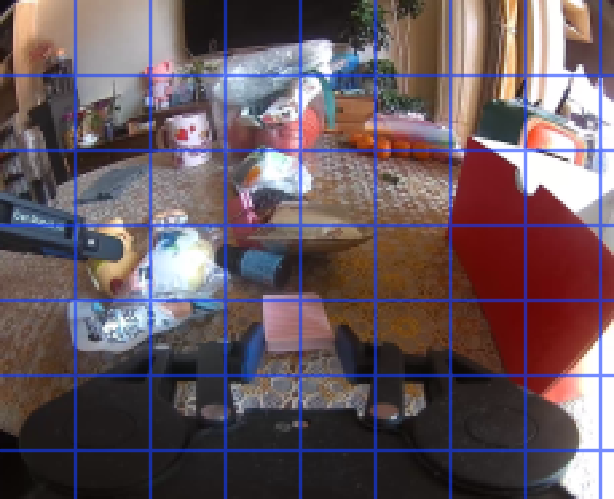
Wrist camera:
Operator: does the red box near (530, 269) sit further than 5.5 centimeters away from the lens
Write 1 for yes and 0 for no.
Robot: 1
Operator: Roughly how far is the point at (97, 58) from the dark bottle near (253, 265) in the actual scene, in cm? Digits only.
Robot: 276.4
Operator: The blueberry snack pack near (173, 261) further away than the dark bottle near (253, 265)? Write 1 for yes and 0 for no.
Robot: 0
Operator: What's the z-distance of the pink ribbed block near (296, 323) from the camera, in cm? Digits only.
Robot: 14.3
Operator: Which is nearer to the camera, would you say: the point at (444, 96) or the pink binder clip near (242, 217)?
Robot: pink binder clip near (242, 217)
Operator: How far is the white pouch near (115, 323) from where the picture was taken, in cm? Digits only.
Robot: 14.4
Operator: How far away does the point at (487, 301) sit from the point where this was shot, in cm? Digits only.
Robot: 18.6
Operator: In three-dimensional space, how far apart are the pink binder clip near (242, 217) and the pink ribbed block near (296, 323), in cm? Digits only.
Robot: 12.7
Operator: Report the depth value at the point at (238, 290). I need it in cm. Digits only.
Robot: 22.4
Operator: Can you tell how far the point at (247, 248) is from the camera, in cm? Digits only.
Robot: 22.6
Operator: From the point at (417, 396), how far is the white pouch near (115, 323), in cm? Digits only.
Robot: 18.5
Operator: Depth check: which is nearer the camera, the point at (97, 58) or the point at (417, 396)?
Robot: point at (417, 396)
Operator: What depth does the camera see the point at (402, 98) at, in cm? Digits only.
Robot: 142.7
